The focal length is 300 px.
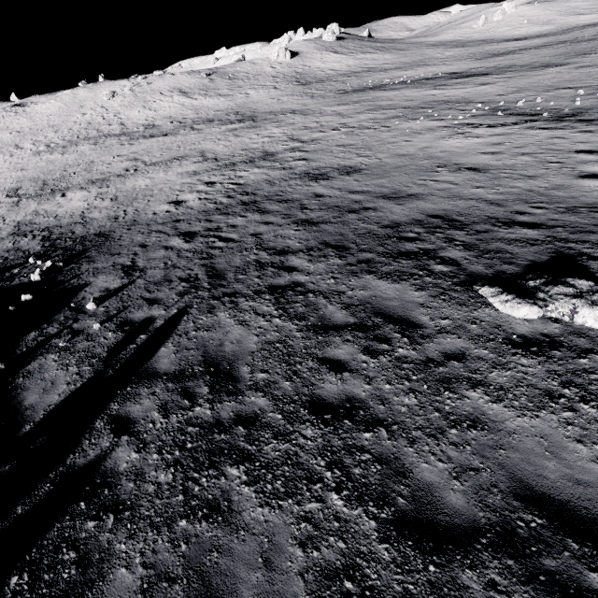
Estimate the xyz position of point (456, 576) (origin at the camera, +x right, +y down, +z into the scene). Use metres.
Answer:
(1.74, 3.07, 3.31)

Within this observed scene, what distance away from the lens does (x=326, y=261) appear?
9.42 m

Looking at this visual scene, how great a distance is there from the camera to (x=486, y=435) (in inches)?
178

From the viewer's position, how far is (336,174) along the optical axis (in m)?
16.6

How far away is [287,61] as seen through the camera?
59219mm

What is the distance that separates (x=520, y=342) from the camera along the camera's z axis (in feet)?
19.1

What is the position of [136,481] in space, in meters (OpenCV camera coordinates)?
(-2.48, 2.79, 4.57)

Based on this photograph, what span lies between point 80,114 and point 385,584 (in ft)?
210

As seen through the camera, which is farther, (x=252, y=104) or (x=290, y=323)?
(x=252, y=104)

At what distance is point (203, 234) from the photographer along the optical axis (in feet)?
41.3

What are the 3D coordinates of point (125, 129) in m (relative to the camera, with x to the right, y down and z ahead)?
(-22.39, -21.91, 38.62)

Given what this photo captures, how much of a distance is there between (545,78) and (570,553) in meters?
38.7

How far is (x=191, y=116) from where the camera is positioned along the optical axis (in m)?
39.7

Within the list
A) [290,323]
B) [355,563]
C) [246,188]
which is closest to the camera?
[355,563]

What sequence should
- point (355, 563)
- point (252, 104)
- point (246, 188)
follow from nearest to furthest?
point (355, 563) < point (246, 188) < point (252, 104)

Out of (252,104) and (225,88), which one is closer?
(252,104)

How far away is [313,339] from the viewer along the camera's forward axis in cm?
672

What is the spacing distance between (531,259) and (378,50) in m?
77.4

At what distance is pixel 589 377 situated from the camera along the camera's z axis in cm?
502

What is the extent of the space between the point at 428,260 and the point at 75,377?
9.36 metres

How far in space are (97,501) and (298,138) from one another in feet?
84.0

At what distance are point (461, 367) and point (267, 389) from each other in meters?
3.66

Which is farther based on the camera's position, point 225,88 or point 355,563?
point 225,88
